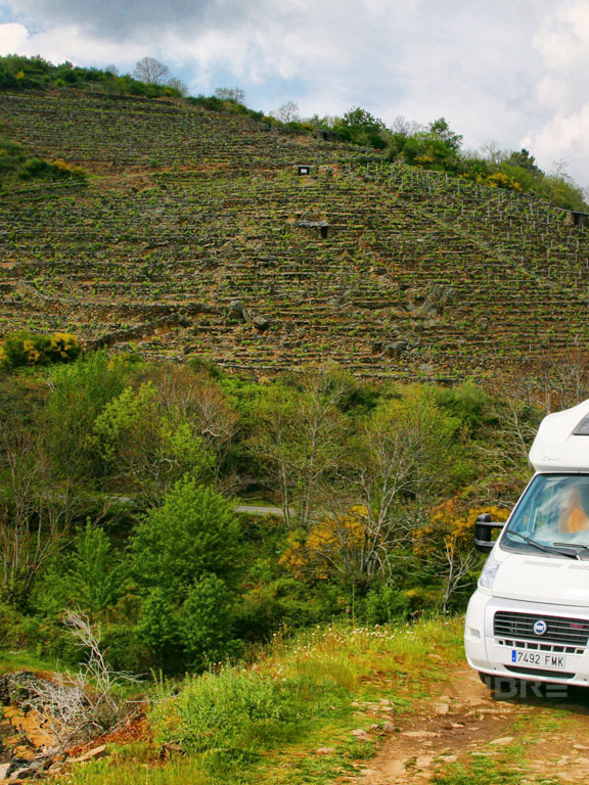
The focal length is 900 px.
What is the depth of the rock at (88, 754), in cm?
664.8
